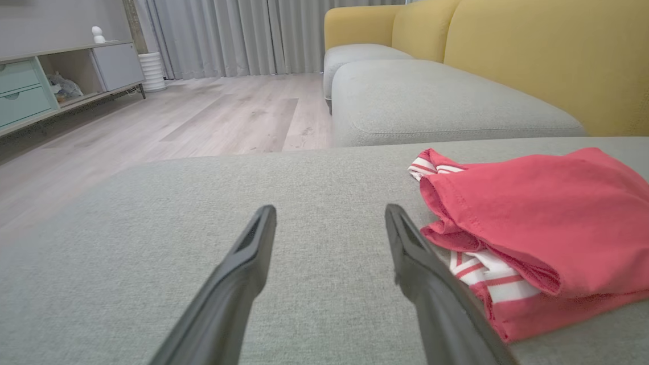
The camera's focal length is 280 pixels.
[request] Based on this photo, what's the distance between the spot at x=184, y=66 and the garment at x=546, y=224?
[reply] 3.98 m
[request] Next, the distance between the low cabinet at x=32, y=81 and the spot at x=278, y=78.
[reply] 2.05 m
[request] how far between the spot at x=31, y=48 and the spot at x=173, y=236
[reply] 2.58 m
